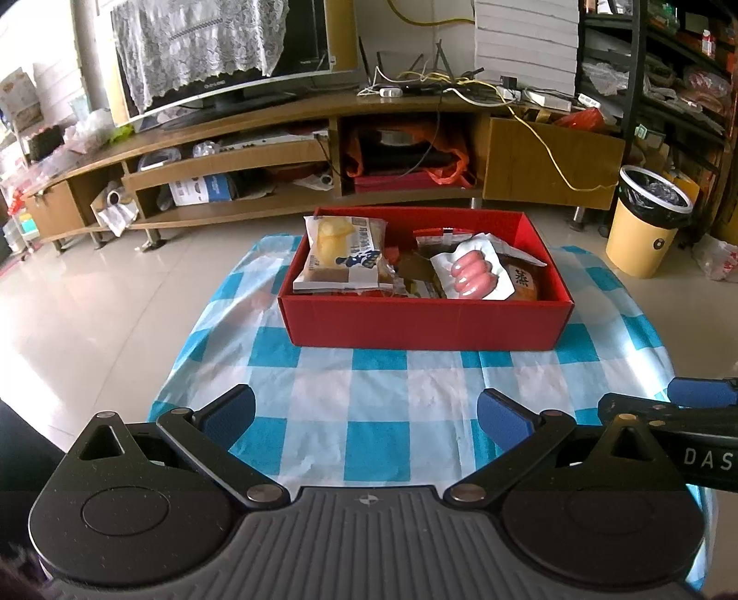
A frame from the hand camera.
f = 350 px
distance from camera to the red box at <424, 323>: 31.6 cm
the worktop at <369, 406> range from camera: 30.3 cm
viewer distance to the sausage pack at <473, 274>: 32.3 cm
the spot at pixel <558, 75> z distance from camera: 87.3 cm
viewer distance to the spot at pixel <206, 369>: 33.2 cm
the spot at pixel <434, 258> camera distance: 36.6 cm
